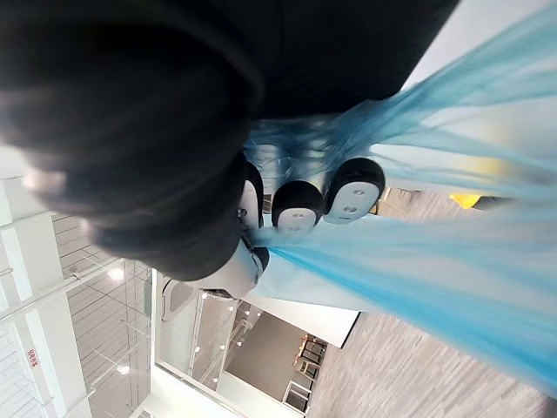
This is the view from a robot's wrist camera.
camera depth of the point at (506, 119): 17.6 cm
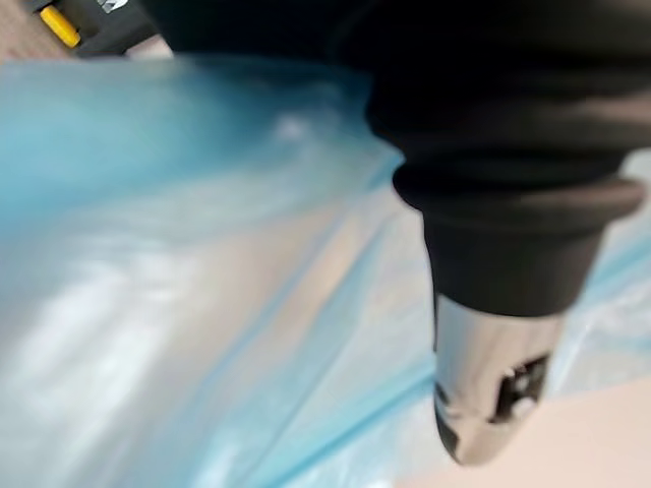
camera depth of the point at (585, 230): 8.0 cm
